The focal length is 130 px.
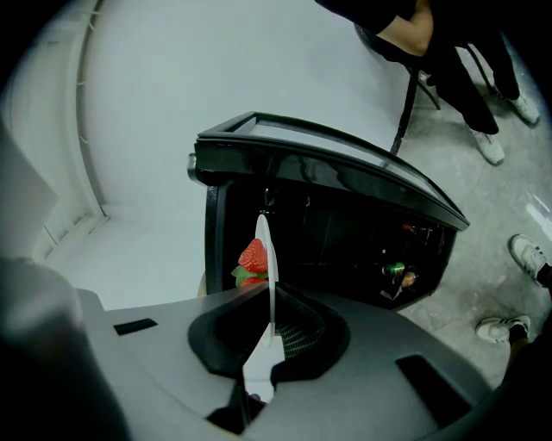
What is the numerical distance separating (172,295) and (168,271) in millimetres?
176

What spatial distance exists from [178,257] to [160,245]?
8.33 inches

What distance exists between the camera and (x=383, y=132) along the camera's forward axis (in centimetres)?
66.0

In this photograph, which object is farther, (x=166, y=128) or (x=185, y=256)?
(x=185, y=256)

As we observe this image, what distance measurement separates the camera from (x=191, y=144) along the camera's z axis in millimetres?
660

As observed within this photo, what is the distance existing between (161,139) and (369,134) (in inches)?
53.74

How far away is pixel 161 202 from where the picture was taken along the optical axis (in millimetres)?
863

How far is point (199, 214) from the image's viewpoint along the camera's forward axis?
0.954 meters

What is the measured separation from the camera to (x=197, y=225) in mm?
997

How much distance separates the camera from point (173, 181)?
0.782m

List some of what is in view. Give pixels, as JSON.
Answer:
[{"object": "strawberries", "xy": [254, 257]}]

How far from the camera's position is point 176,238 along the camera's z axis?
910 mm

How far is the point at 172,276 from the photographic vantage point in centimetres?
69.4

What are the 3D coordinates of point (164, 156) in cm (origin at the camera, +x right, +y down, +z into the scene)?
(-73.1, -41.8, 67.1)

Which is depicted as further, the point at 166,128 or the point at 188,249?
the point at 188,249

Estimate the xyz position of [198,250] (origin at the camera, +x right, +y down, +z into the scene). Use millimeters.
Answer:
(-559, 233, 884)

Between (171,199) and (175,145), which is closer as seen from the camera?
(175,145)

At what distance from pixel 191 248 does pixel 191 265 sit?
5.76 inches
